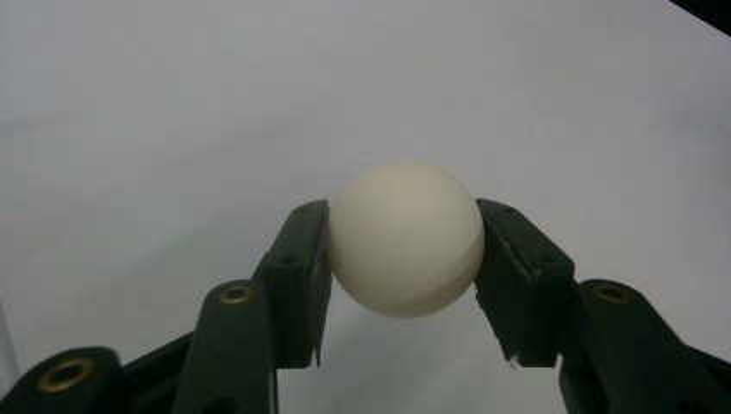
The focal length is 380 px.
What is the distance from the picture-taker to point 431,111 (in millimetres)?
243

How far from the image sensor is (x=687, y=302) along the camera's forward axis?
0.20m

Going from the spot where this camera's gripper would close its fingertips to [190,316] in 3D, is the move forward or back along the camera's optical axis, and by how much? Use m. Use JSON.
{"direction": "forward", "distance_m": 0.039}

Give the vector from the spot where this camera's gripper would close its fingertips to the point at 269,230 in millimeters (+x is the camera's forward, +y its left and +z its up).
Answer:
(66, 56, -4)

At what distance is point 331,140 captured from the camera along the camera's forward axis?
0.21 metres

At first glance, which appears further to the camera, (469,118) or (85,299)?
(469,118)

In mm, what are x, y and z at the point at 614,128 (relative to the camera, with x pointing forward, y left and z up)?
(268, -180, 57)

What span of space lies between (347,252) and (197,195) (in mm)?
127

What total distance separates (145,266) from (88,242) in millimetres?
28

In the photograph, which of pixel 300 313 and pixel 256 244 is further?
pixel 256 244

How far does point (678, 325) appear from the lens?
0.633 feet

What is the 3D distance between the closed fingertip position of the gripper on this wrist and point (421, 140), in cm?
12.6

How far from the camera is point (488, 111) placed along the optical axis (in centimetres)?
25.3

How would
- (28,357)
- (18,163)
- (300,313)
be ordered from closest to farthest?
(300,313) < (28,357) < (18,163)

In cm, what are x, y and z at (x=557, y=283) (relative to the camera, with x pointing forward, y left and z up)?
(6.8, -3.5, -1.4)

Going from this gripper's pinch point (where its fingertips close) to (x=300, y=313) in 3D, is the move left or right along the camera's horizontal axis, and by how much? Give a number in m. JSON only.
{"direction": "left", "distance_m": 0.022}

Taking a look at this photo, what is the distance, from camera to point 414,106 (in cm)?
24.3

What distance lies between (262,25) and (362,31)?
71 millimetres

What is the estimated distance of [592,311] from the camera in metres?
0.06

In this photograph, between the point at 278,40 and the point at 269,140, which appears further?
the point at 278,40

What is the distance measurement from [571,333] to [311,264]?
0.167 ft

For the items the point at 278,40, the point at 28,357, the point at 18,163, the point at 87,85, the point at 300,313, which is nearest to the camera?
the point at 300,313

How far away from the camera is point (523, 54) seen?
0.30m

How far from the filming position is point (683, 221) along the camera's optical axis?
233mm

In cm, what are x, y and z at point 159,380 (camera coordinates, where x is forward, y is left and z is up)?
(6.2, 3.5, -2.9)

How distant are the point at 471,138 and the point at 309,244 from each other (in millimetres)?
182

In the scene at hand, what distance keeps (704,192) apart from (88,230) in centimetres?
36.1
